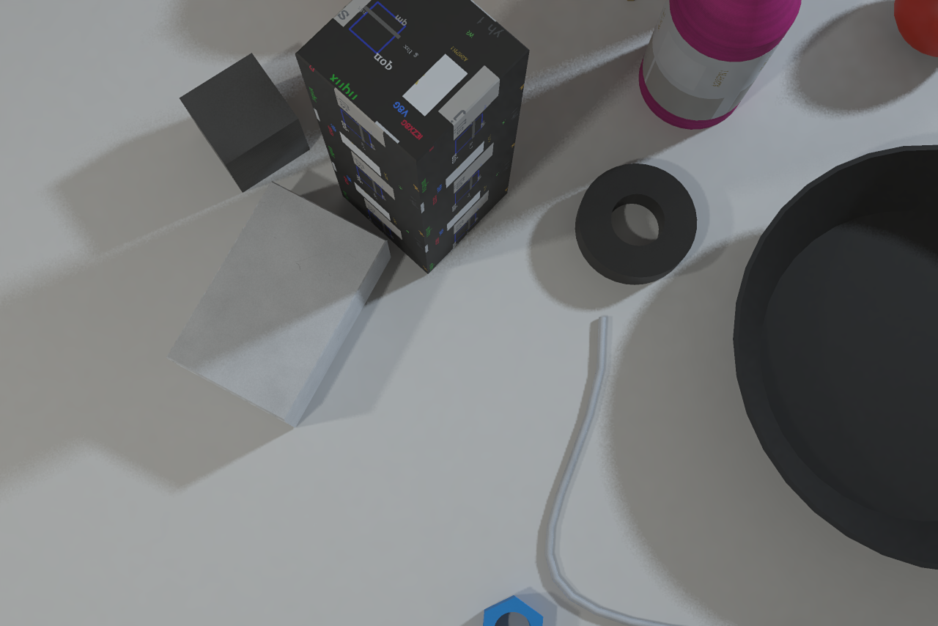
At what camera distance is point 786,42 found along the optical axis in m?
0.66

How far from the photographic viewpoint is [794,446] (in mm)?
599

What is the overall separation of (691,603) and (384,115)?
1.088ft

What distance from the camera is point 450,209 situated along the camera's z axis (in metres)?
0.54

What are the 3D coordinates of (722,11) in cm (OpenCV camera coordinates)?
(12.9, -15.3, 52.2)

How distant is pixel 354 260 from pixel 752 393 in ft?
0.77

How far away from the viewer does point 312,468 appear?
59.7 centimetres

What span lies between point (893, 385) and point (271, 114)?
395mm

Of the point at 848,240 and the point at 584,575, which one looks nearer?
the point at 584,575

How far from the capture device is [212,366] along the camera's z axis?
0.57 metres

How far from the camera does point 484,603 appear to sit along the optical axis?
1.911 feet

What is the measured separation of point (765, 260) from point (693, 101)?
10.2 centimetres

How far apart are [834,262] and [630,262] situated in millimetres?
127

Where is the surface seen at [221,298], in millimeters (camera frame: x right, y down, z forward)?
(-138, -8, 577)

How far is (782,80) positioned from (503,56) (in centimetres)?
28.0

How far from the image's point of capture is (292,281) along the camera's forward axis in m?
0.58

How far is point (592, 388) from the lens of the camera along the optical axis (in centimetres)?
60.5

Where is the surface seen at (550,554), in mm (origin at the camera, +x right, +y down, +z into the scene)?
(46, 137, 585)

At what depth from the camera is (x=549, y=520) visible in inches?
23.18
